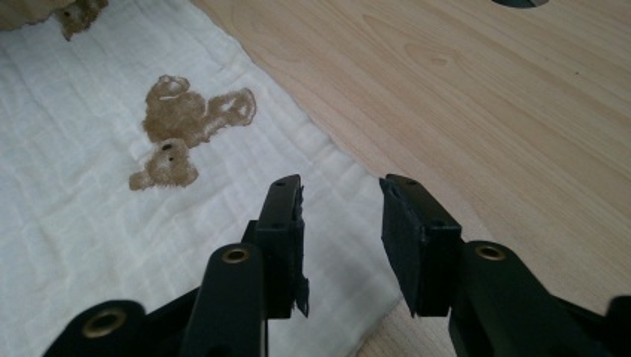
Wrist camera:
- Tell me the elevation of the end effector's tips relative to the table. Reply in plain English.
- The tips are 0.037 meters up.
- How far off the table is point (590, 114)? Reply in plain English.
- Its height is 0.000 meters.
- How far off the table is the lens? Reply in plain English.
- It's 0.138 meters up.
